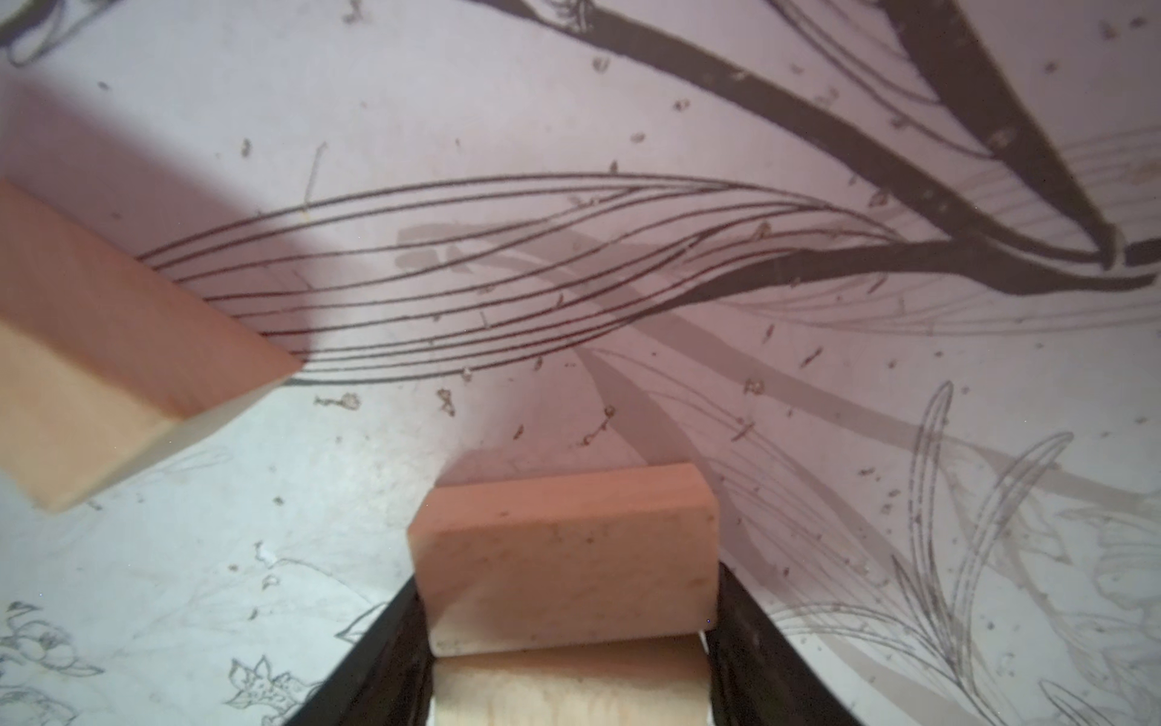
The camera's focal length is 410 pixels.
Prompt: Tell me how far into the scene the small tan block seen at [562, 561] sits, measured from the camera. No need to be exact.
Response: Looks like 8 centimetres.

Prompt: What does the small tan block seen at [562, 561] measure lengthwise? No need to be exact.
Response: Probably 6 centimetres.

